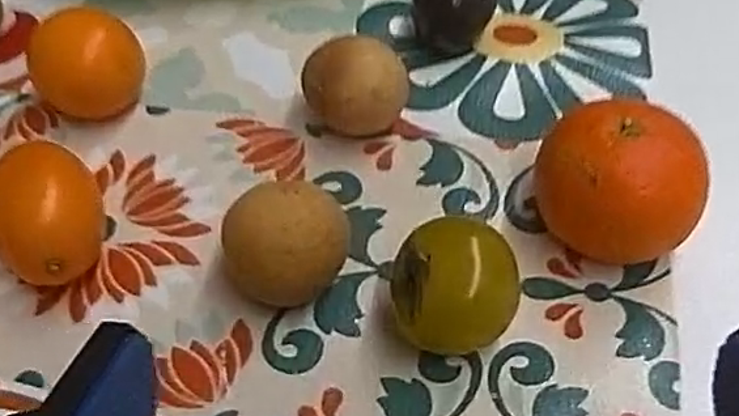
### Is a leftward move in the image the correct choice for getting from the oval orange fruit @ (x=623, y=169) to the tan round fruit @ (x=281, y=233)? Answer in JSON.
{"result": "yes"}

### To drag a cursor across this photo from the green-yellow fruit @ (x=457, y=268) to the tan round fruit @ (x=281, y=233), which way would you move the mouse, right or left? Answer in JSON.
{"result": "left"}

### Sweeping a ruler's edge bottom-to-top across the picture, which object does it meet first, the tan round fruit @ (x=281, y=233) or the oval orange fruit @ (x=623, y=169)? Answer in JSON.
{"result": "the tan round fruit"}

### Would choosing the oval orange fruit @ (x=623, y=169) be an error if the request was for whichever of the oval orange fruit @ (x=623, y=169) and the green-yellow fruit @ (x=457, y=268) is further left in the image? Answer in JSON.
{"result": "yes"}

